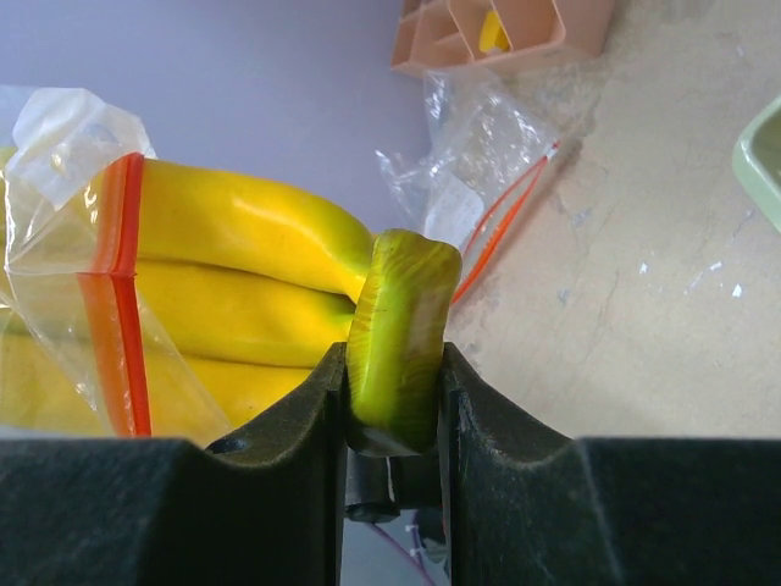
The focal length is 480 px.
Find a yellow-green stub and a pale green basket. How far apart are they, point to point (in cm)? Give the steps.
Yellow-green stub: pixel (397, 330), depth ~ 11.5 cm
Pale green basket: pixel (758, 149), depth ~ 21.3 cm
Offset across the image ~ 17.9 cm
Depth offset = 21.3 - 11.5 = 9.8 cm
Total distance = sqrt(offset across the image**2 + depth offset**2) = sqrt(17.9**2 + 9.8**2) = 20.4 cm
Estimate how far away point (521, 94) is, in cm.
52.0
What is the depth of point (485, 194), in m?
0.526
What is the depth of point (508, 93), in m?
0.509
